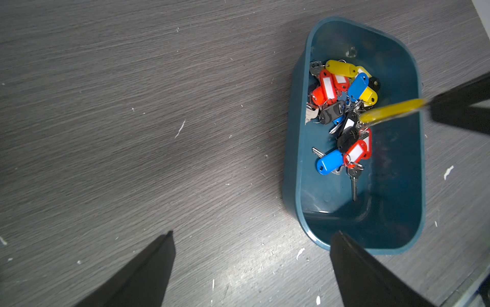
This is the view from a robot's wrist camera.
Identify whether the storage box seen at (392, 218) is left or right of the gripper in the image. right
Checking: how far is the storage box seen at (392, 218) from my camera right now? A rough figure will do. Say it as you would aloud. twenty-two centimetres
